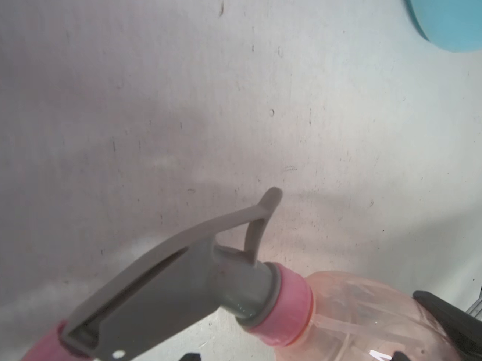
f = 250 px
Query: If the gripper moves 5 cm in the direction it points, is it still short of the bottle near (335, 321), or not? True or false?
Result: false
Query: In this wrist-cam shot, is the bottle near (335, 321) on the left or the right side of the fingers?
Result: right
